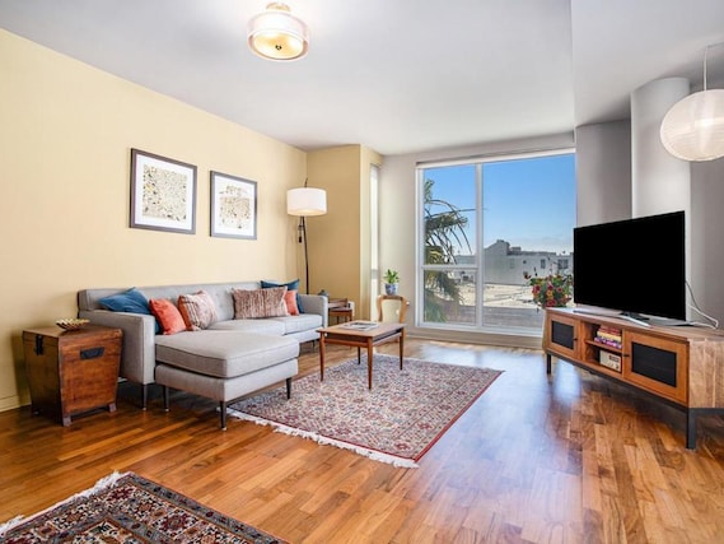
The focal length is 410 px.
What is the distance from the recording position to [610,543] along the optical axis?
1459 mm

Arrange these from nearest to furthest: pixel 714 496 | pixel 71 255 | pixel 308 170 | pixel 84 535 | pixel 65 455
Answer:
pixel 84 535, pixel 714 496, pixel 65 455, pixel 71 255, pixel 308 170

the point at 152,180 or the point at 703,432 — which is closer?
the point at 703,432

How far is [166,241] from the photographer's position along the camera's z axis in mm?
3953

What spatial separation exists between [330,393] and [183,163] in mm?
2714

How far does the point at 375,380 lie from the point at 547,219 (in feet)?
10.6

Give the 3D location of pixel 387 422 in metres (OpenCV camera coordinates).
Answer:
(0.16, 0.96, 2.60)

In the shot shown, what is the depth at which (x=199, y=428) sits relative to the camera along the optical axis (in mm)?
2505

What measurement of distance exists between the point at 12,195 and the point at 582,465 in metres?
3.96

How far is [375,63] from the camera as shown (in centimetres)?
324

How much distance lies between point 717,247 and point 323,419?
3.57 meters

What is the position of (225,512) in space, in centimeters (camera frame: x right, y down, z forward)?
(-55, 98, 164)

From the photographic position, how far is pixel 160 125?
386cm

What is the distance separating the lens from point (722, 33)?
8.29ft

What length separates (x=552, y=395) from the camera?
10.5 ft

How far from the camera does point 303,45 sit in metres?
2.50

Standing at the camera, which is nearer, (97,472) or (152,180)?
(97,472)

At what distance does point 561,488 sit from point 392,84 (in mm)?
3284

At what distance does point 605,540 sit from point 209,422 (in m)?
2.18

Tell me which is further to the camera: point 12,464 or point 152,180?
point 152,180

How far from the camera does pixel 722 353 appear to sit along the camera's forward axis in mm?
2249

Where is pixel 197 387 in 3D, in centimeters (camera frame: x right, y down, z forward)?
(-107, 76, 264)

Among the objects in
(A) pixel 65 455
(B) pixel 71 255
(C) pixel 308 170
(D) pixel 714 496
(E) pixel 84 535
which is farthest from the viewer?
(C) pixel 308 170
